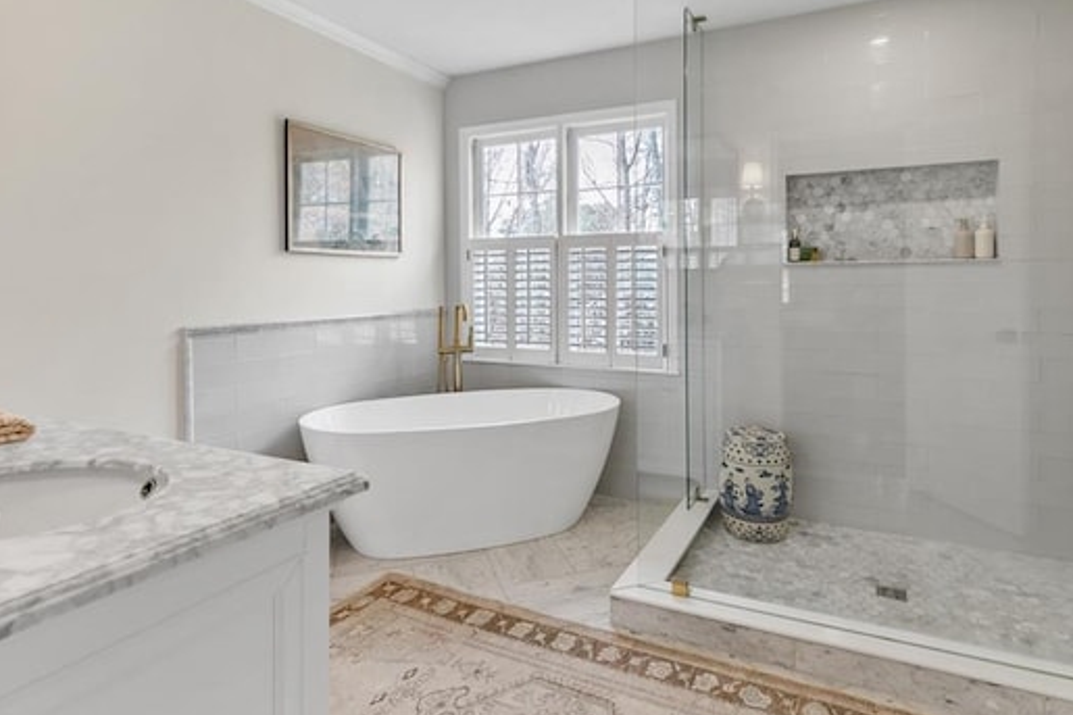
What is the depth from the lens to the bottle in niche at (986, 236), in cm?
245.9
